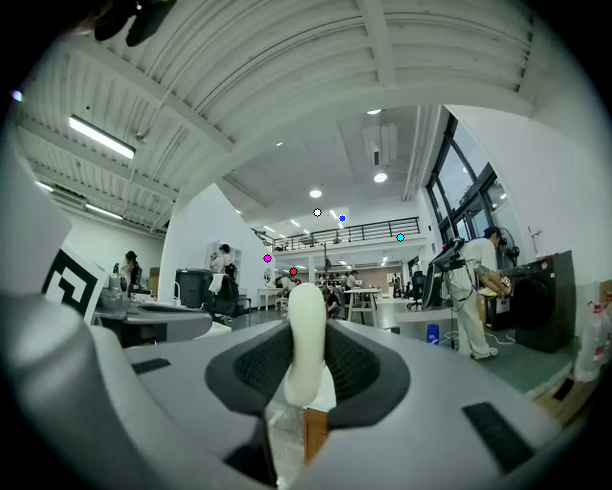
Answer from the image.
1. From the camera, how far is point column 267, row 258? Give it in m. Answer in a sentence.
The camera's distance to point column 267, row 258 comes out to 5.48 m.
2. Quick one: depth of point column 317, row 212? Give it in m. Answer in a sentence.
The distance from the camera to point column 317, row 212 is 7.45 m.
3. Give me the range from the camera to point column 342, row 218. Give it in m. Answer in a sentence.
The camera's distance to point column 342, row 218 comes out to 8.14 m.
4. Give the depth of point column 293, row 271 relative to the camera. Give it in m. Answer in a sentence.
The depth of point column 293, row 271 is 8.59 m.
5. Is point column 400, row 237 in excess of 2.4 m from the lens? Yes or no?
yes
